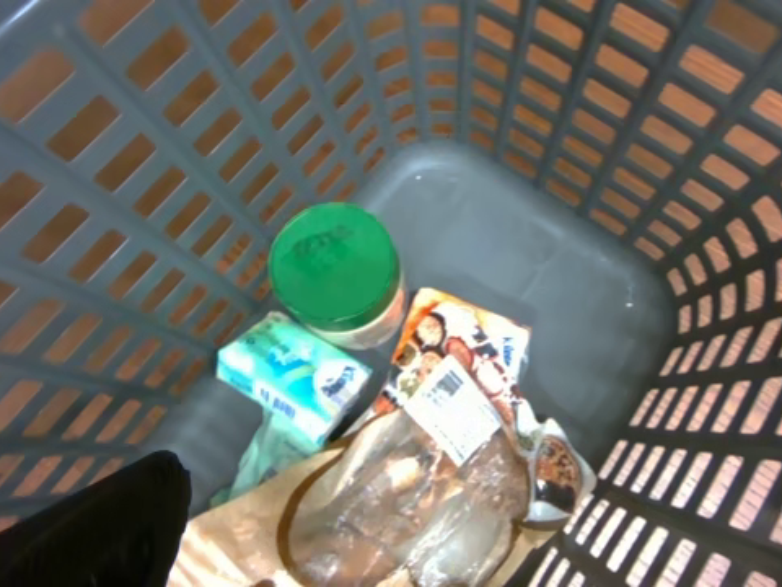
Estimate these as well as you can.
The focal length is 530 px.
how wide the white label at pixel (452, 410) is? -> 4.7 centimetres.
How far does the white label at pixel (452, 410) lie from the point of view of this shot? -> 29.1 centimetres.
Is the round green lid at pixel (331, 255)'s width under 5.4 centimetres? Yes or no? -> No.
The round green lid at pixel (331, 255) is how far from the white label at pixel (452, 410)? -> 10.6 centimetres.
